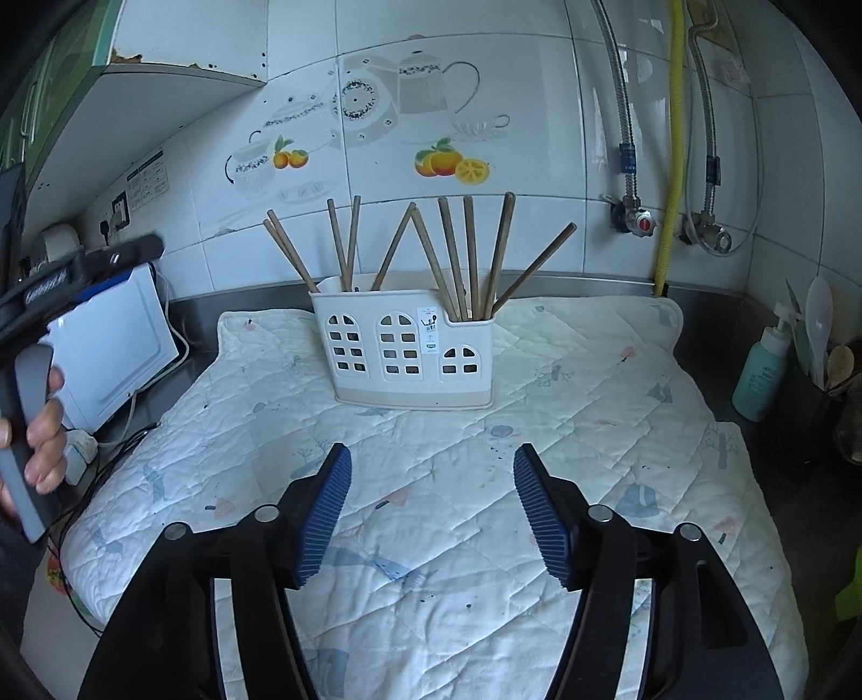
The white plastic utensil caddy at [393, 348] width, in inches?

7.3 in.

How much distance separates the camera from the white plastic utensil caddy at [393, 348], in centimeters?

34.5 cm.

